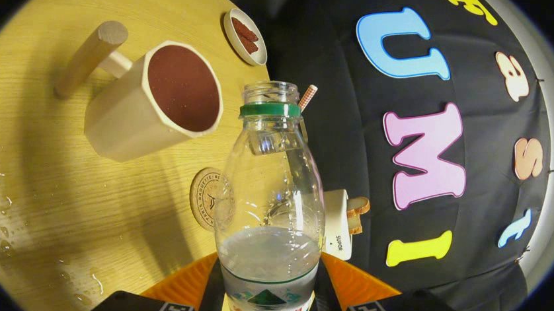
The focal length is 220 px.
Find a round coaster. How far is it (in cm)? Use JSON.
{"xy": [205, 189], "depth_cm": 26.5}
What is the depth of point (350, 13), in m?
0.543
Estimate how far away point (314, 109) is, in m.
0.670
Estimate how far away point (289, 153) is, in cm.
10.0
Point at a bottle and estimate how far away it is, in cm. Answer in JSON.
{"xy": [270, 201], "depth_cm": 9.6}
